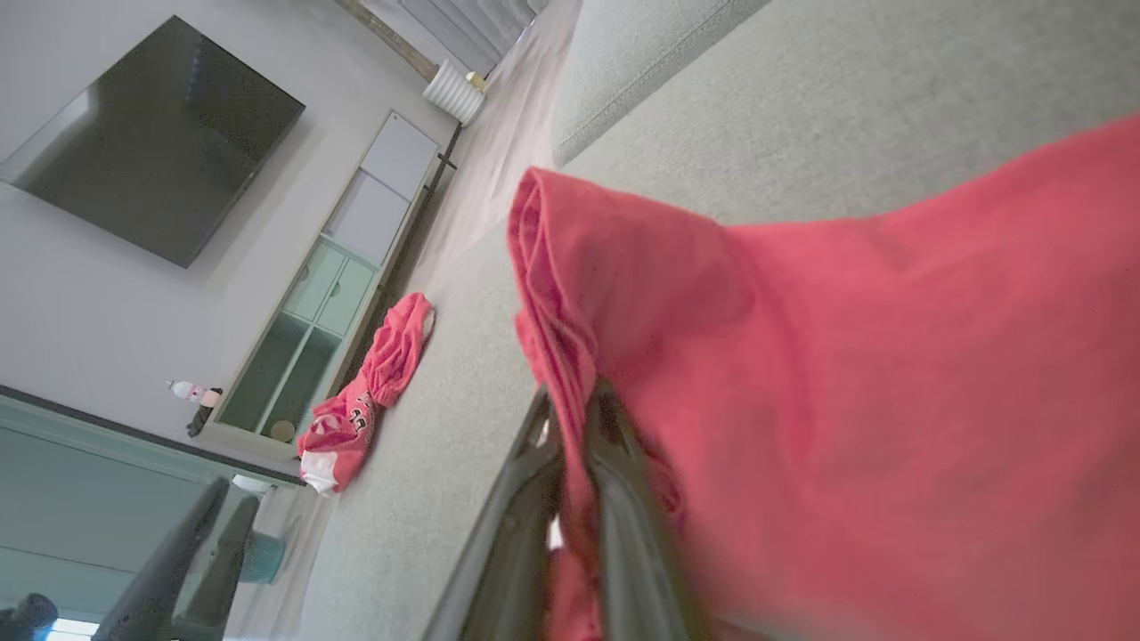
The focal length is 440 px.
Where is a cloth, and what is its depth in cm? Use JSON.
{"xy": [334, 442], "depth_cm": 41.9}
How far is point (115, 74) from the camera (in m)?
1.904
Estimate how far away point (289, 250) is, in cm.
236.3
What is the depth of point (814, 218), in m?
0.154
